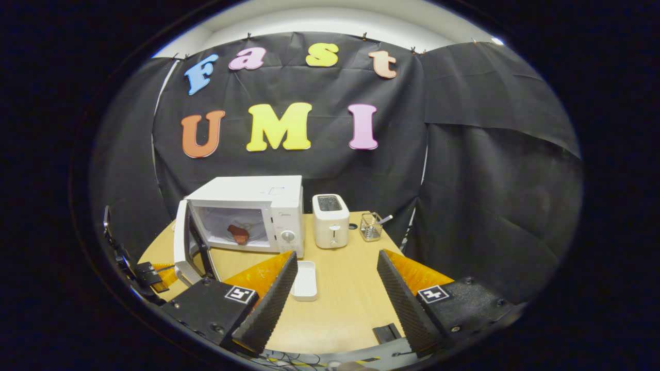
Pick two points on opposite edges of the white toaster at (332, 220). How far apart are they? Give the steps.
Physical size ≈ 12.2 cm
Endpoints: (314, 222), (348, 220)
Size in the image = √((348 - 314)² + (222 - 220)²) = 34 px
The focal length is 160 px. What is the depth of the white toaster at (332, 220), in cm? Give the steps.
Distance = focal length × physical size / size in the image = 160 × 12.2 / 34 = 57.4 cm
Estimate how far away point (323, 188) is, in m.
0.955
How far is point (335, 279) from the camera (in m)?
0.455
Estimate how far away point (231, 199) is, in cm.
44.2
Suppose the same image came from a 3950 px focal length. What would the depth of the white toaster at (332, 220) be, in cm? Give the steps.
Distance = focal length × physical size / size in the image = 3950 × 12.2 / 34 = 1417.4 cm
